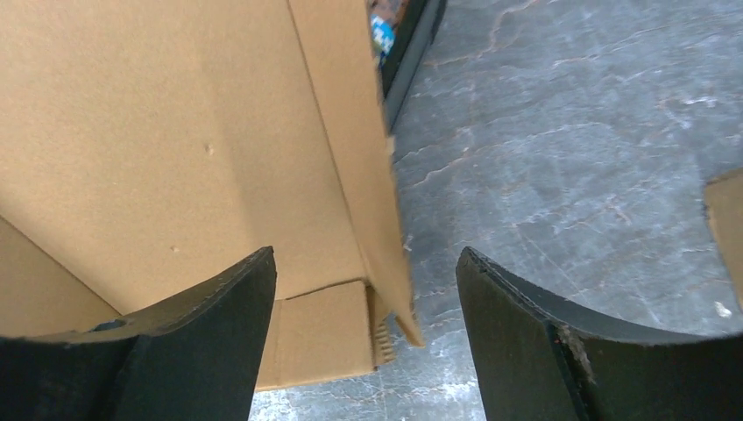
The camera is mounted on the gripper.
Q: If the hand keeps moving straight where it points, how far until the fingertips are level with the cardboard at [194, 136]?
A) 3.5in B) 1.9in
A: B
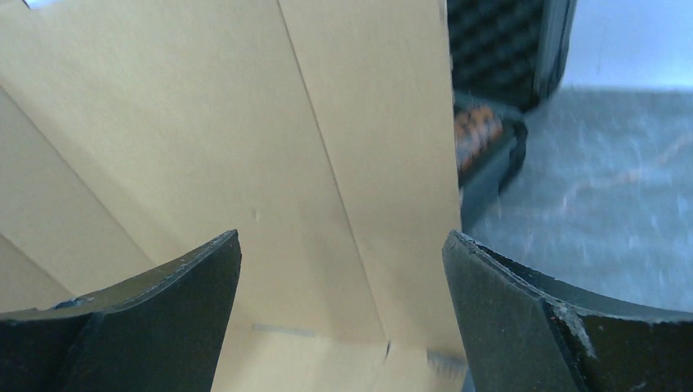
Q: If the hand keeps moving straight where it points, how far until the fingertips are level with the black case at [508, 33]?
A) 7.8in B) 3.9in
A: A
